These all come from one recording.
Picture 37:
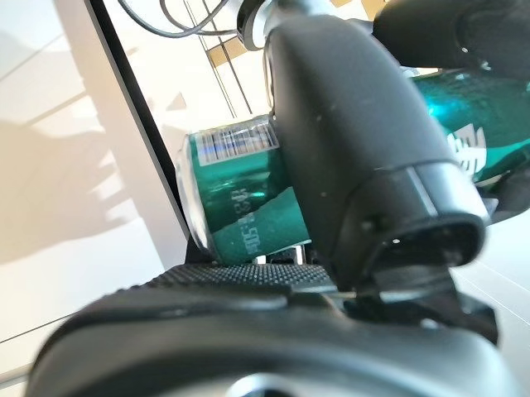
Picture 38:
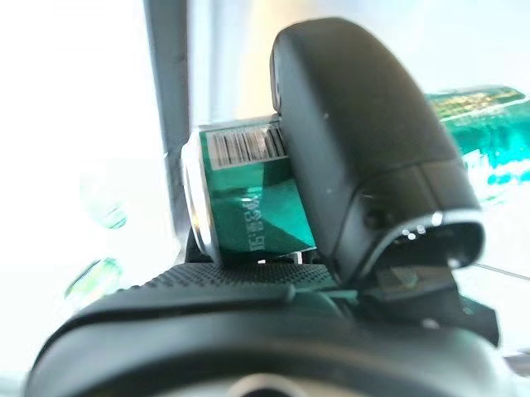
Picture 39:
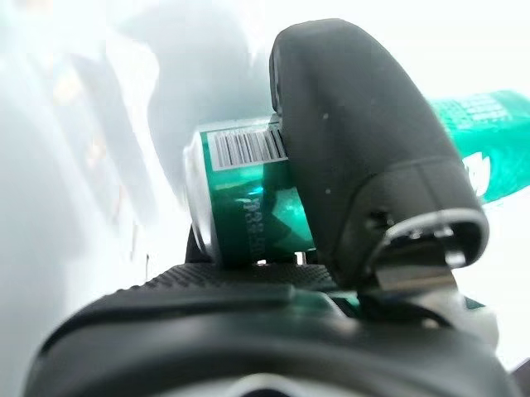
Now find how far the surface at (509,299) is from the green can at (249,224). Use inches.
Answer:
Roughly 11.5 inches in a straight line.
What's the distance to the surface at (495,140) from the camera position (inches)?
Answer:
Maybe 3.3 inches.
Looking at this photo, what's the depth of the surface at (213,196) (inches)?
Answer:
The camera is 2.9 inches from the surface at (213,196).
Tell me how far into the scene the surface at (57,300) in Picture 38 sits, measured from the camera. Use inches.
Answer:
Around 19.3 inches.
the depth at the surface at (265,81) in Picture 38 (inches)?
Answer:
Somewhere near 12.2 inches.
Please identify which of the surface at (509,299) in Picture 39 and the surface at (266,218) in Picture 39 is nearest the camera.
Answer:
It looks like the surface at (266,218) in Picture 39 is nearer.
